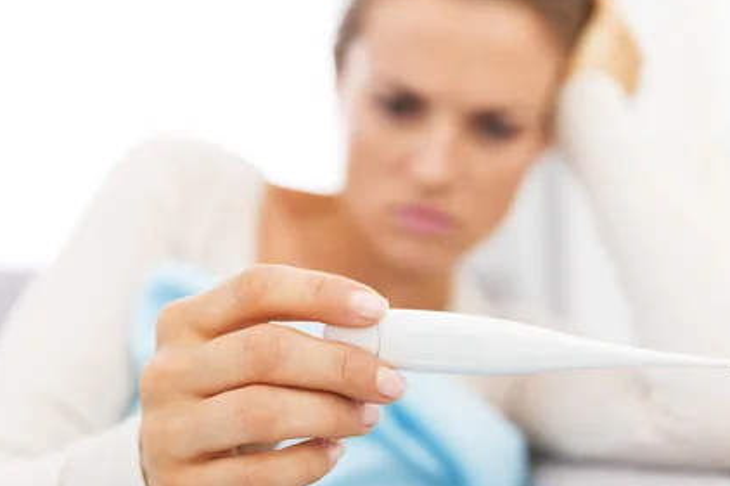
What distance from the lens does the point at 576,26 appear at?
96 cm

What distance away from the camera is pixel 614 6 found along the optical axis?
1051 millimetres

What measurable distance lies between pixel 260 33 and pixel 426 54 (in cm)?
101

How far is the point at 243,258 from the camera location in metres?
0.86

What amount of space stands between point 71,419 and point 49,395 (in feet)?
0.08

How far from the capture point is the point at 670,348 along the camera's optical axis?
2.67 ft

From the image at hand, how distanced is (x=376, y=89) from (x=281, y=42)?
0.98 metres

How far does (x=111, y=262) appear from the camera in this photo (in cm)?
75

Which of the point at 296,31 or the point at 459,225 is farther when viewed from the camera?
the point at 296,31

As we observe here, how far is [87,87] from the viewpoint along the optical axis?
1.75 m

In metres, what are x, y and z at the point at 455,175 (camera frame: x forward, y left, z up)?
(0.83, -0.08, 0.06)

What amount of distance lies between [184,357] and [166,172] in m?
0.45

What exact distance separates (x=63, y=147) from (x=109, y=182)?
0.98 meters

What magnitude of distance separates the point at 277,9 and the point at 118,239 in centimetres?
108

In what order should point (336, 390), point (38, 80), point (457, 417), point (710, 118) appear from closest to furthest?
point (336, 390)
point (457, 417)
point (710, 118)
point (38, 80)

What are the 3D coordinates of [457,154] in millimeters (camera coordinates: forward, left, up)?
(828, -77, 73)

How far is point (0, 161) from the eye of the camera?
173 centimetres

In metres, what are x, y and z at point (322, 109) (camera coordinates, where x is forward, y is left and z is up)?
(1.76, 0.07, 0.23)

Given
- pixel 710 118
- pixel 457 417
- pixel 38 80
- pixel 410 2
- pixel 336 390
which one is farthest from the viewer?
pixel 38 80

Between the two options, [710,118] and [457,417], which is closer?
[457,417]

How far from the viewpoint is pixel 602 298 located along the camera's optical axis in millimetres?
1497

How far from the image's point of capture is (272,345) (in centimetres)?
40

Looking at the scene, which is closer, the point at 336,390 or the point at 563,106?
the point at 336,390
